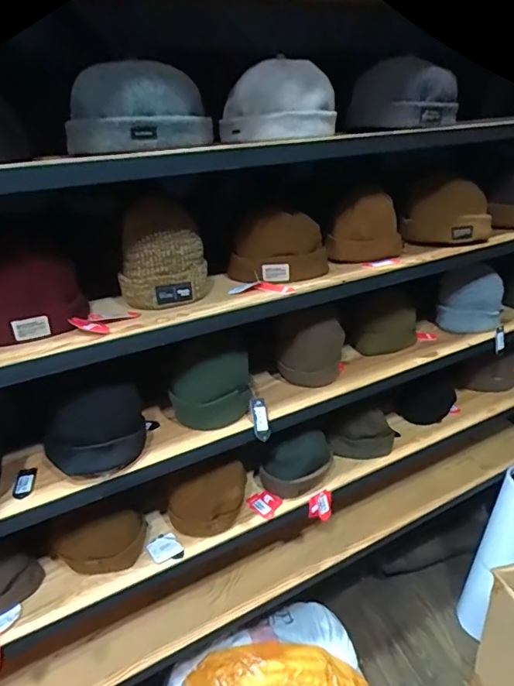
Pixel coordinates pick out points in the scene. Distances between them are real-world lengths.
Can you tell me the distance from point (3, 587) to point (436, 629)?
1355mm

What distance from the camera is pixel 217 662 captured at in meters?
1.160

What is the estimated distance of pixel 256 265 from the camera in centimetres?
79.3

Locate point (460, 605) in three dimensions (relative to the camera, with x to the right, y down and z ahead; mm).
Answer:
(662, 856, 1559)

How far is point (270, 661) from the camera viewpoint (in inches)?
45.54

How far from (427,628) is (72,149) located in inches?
66.60

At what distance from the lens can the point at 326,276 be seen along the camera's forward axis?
0.842 metres

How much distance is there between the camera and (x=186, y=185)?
861 mm

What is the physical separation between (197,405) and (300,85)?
1.703ft

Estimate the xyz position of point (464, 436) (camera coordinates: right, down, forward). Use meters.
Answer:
(0.620, 0.279, 1.434)

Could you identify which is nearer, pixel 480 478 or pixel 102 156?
pixel 102 156

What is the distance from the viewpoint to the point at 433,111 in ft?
2.580

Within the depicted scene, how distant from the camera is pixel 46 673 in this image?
36.20 inches

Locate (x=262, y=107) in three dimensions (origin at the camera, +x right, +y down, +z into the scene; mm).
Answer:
(8, -335, 680)

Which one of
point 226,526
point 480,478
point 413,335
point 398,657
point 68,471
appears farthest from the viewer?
point 398,657

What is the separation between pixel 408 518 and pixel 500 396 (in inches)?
15.92

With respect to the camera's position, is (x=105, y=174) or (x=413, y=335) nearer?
(x=105, y=174)

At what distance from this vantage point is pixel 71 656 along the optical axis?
0.945 metres

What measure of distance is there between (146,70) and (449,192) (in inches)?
24.26

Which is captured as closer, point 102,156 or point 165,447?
point 102,156

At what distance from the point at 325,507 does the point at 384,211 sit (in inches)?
23.79

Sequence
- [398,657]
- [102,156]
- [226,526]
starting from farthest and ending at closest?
[398,657], [226,526], [102,156]

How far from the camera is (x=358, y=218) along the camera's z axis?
86.0 centimetres
